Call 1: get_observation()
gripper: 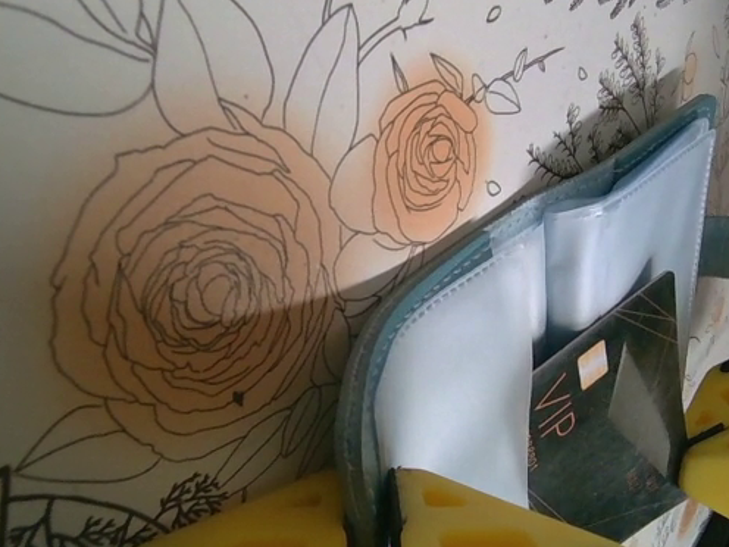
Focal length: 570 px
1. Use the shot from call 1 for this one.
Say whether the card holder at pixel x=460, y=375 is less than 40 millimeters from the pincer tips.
yes
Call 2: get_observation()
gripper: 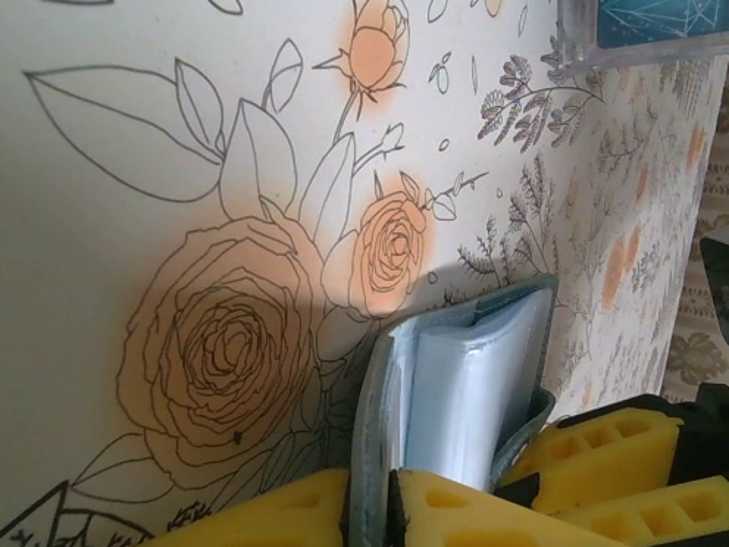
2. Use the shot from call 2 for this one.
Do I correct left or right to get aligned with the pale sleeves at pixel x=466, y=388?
To reach the pale sleeves at pixel x=466, y=388, the hand has to go right.
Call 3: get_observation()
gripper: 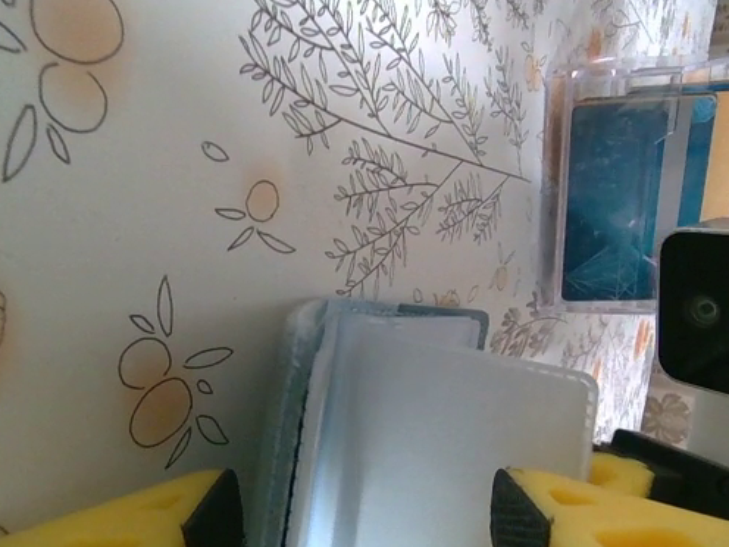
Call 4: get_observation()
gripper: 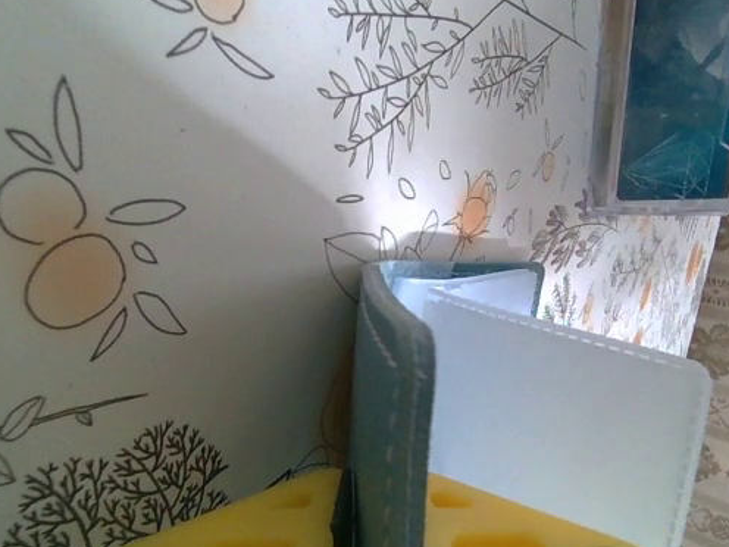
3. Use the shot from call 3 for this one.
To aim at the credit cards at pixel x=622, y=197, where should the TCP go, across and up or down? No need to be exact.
To point right at the credit cards at pixel x=622, y=197, I need to shift 106 millimeters to the right and 1 millimeter up.
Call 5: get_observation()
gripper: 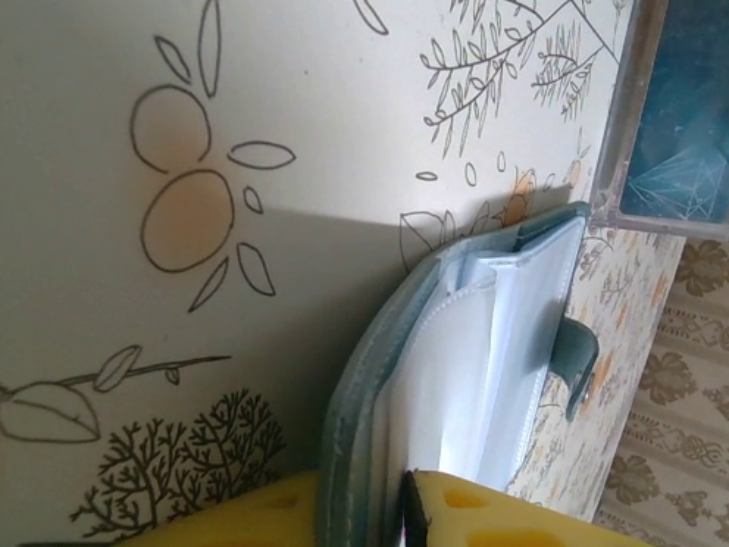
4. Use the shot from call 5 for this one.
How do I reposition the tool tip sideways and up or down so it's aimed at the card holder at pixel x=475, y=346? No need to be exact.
To center the card holder at pixel x=475, y=346 on the tool axis, the gripper moves 23 millimeters to the right and 4 millimeters up.
